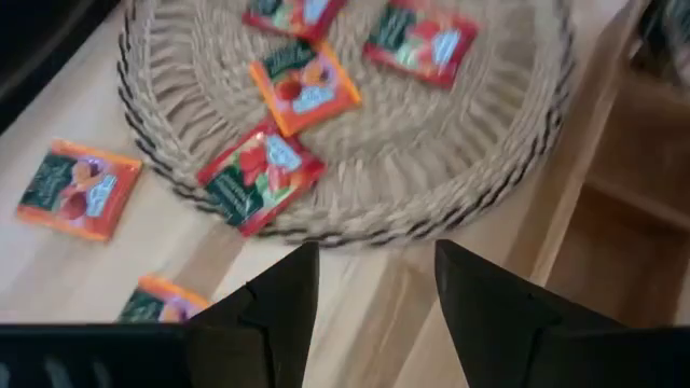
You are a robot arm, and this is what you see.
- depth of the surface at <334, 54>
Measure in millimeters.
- 275 millimeters, roughly.
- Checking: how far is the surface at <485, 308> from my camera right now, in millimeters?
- About 74 millimeters from the camera.
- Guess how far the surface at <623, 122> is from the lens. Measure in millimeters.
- Depth: 242 millimeters.
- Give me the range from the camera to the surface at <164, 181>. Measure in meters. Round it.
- Close to 0.26 meters.
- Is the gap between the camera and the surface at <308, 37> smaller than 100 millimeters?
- No
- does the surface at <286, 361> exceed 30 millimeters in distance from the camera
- Yes
